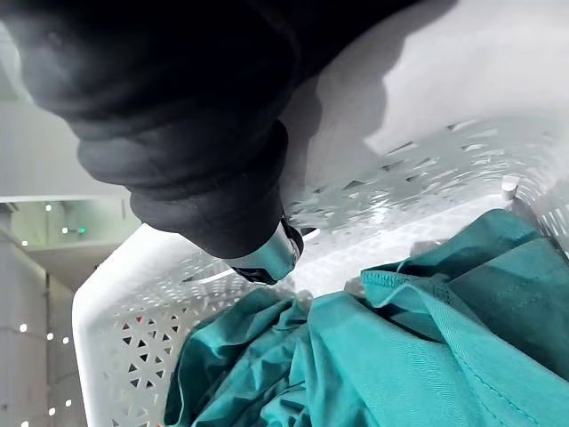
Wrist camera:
Give a pixel on a teal garment, and its distance along the optical axis in meters.
Answer:
<399, 346>, 0.12 m
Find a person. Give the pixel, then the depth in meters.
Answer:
Not in this picture
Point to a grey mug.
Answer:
Not visible
